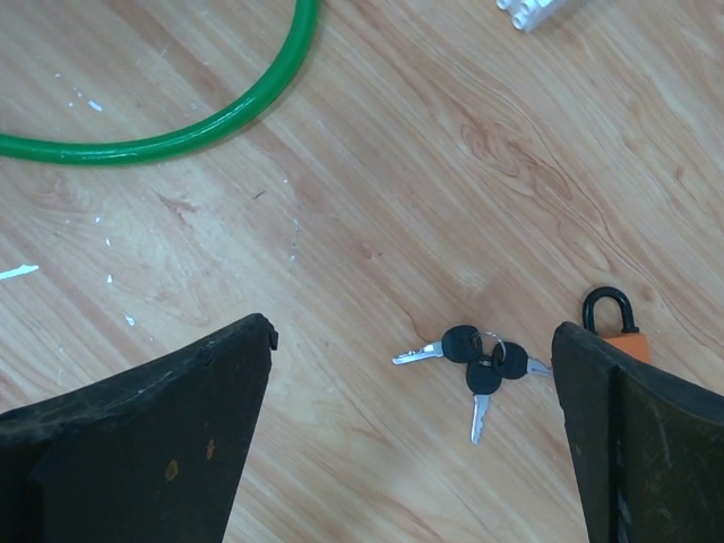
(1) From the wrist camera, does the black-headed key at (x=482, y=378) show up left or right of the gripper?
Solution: right
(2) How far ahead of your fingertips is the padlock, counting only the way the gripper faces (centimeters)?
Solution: around 7.6 cm
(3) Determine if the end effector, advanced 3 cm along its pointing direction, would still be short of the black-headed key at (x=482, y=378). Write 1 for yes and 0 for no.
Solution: 1
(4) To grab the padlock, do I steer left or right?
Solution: right
